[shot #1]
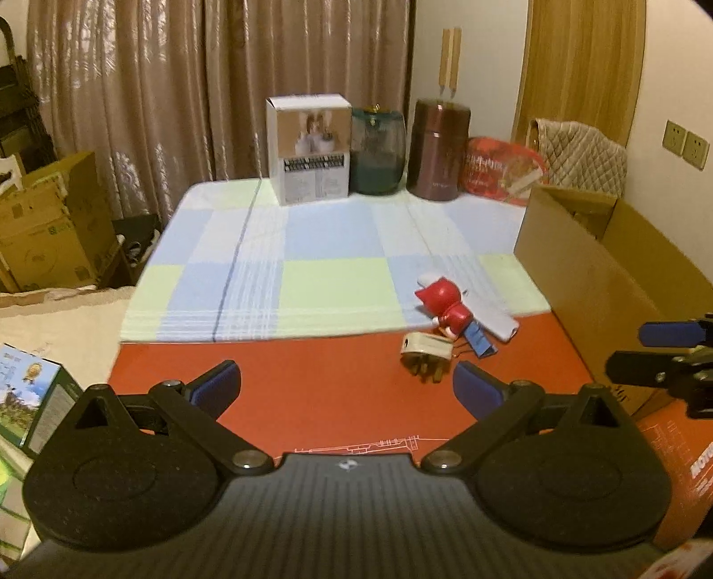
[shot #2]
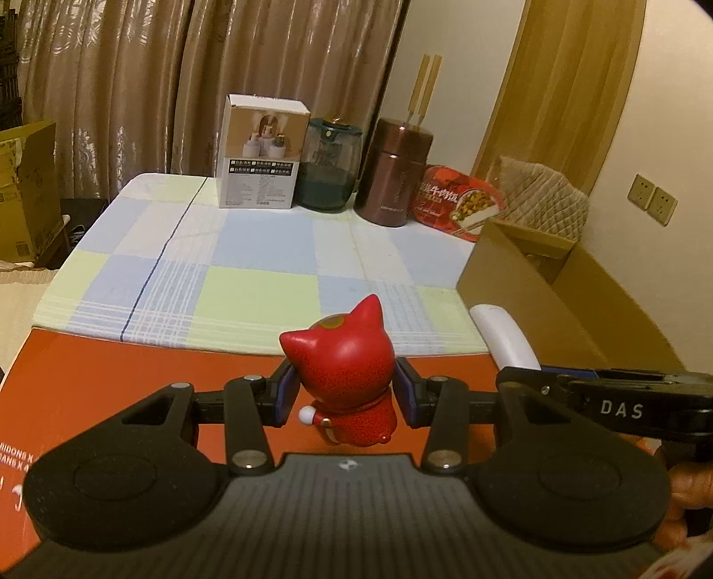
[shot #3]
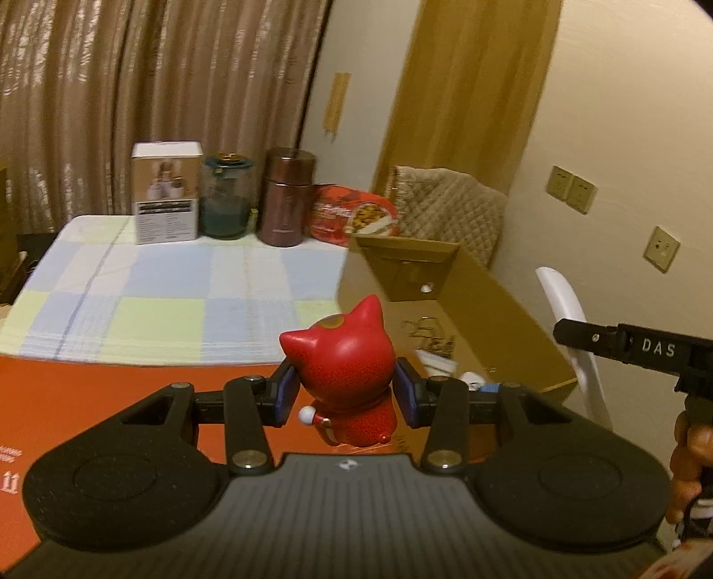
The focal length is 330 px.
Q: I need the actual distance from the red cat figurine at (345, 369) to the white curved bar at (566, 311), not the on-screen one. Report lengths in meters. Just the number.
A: 0.180
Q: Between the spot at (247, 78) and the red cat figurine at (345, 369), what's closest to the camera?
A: red cat figurine at (345, 369)
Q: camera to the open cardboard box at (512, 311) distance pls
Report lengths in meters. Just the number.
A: 0.454
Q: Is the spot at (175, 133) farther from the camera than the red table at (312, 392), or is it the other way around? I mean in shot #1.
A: spot at (175, 133)
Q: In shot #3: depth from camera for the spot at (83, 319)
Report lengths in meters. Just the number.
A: 0.384
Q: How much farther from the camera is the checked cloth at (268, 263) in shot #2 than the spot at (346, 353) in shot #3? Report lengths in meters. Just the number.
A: 0.318
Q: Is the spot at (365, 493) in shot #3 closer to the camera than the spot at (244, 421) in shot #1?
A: yes
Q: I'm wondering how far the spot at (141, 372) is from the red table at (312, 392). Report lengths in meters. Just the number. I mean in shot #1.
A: 0.195
